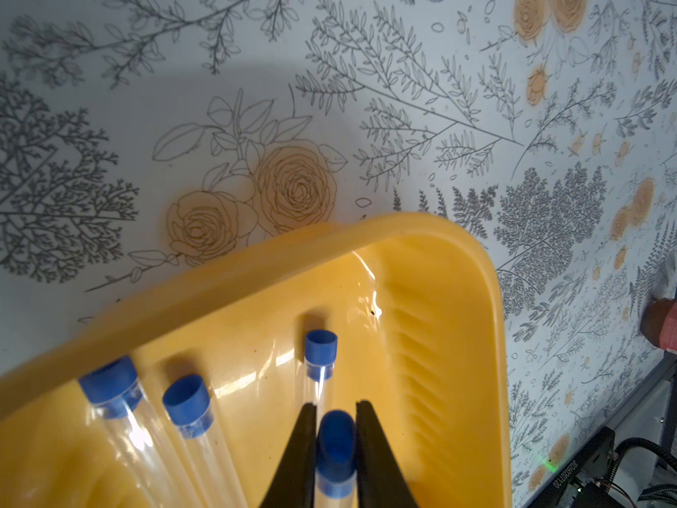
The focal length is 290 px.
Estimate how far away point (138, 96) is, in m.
0.098
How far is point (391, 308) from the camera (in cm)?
15.6
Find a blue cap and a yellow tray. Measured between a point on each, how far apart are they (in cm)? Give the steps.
Blue cap: pixel (321, 339), depth ≈ 13.7 cm
Yellow tray: pixel (392, 279), depth ≈ 14.7 cm
Gap in the image plane ≈ 4.4 cm
Depth gap = 14.7 - 13.7 = 1.0 cm
Straight-line distance = √(gap in the image plane² + depth gap²) = √(4.4² + 1.0²) = 4.5 cm
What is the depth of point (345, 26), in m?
0.124
